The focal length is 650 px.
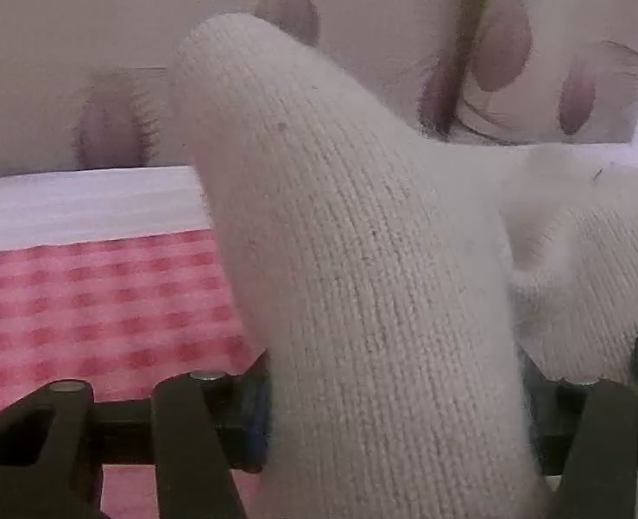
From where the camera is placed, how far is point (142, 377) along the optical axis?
0.31 metres

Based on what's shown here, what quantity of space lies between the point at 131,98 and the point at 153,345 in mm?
214

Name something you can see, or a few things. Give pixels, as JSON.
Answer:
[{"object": "sock", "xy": [375, 278]}]

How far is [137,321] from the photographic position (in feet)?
1.12

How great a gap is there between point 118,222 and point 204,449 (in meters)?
0.36

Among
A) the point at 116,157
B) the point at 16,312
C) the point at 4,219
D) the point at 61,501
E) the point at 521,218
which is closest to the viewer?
the point at 61,501

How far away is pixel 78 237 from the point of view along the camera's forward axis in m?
0.40

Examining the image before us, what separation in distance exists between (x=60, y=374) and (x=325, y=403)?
0.24 m

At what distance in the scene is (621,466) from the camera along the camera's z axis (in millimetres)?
74

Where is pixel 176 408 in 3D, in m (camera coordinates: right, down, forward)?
(-0.022, 0.023, 0.096)

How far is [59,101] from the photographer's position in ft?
1.43

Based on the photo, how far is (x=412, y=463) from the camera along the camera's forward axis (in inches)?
3.67

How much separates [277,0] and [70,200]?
20.8cm

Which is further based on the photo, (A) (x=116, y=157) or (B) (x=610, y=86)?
(B) (x=610, y=86)

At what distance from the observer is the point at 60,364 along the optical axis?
308 mm

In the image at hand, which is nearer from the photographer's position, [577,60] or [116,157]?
[116,157]

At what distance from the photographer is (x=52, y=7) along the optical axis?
393 mm

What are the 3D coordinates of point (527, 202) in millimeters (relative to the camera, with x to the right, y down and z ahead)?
(58, -15, 173)
